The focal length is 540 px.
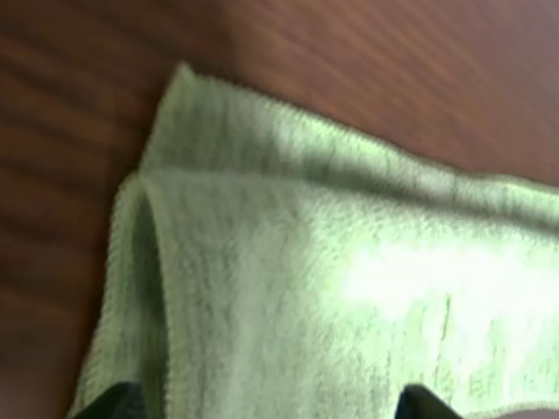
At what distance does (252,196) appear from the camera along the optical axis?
0.145 m

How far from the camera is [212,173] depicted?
148 mm

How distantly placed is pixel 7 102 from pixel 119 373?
0.242ft

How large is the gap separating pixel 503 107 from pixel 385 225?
0.379 ft

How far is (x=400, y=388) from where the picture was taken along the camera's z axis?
209 millimetres

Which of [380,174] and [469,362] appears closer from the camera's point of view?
[380,174]

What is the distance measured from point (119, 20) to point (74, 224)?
0.051m

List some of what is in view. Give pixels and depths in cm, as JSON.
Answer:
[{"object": "cloth", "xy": [377, 303], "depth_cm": 19.1}]

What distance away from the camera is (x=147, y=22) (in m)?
0.134

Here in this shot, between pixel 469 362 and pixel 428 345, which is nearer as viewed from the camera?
pixel 428 345

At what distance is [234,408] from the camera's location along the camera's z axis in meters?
0.147

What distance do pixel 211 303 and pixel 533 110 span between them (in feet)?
0.716

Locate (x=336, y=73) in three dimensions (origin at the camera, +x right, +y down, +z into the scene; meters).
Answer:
(0.019, -0.045, 0.180)

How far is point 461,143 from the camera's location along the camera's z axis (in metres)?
0.237

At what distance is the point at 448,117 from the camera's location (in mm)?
227

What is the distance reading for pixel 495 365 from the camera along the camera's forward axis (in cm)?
25.6

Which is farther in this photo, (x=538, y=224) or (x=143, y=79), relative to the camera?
(x=538, y=224)

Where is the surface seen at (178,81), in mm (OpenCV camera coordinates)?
(-27, -34, 142)
